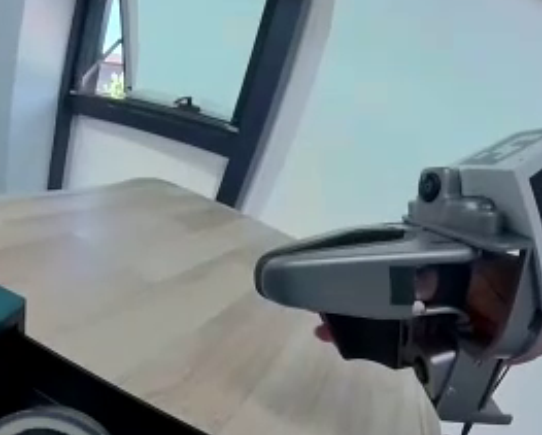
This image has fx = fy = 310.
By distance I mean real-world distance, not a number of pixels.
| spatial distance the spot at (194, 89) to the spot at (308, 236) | 33.8 inches |
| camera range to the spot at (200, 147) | 45.9 inches |
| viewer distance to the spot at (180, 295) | 13.5 inches |
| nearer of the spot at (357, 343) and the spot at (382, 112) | the spot at (357, 343) |
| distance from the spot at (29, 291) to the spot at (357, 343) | 11.2 inches |
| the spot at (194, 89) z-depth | 58.2 inches |
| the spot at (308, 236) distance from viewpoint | 46.9 inches |
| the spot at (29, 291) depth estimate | 8.9 inches |
